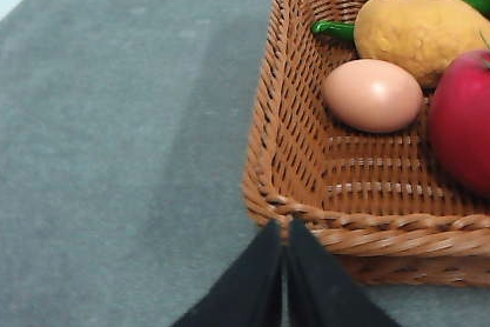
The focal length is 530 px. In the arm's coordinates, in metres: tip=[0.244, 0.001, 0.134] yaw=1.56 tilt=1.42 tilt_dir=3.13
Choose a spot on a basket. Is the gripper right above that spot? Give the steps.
Basket: pixel (300, 178)
Going straight down, the gripper lands: below the picture
Offset right in the picture ≈ 0.004 m
Offset up in the picture ≈ 0.123 m
Picture right, in the arm's axes = (cos(yaw), sin(yaw)) = (cos(1.56), sin(1.56)) = (0.011, 1.000)
Picture up, in the arm's axes = (-sin(yaw), cos(yaw)) = (-1.000, 0.011)
Move = offset right · picture right + offset up · picture up = 0.004 · (0.011, 1.000) + 0.123 · (-1.000, 0.011) = (-0.123, 0.005) m
New position = tip + move = (0.244, 0.001) + (-0.123, 0.005) = (0.121, 0.006) m
Distance to move = √((-0.123)² + 0.005²) = 0.123 m
Lined up (within 0.02 m)? 0.123 ≥ 0.02, so no
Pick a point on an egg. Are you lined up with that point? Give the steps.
Egg: pixel (371, 93)
Going straight down, the gripper lands: below the picture
Offset right in the picture ≈ 0.047 m
Offset up in the picture ≈ 0.179 m
Picture right, in the arm's axes = (cos(yaw), sin(yaw)) = (cos(1.56), sin(1.56)) = (0.011, 1.000)
Picture up, in the arm's axes = (-sin(yaw), cos(yaw)) = (-1.000, 0.011)
Move = offset right · picture right + offset up · picture up = 0.047 · (0.011, 1.000) + 0.179 · (-1.000, 0.011) = (-0.178, 0.049) m
New position = tip + move = (0.244, 0.001) + (-0.178, 0.049) = (0.066, 0.050) m
Distance to move = √((-0.178)² + 0.049²) = 0.185 m
Lined up (within 0.02 m)? 0.185 ≥ 0.02, so no
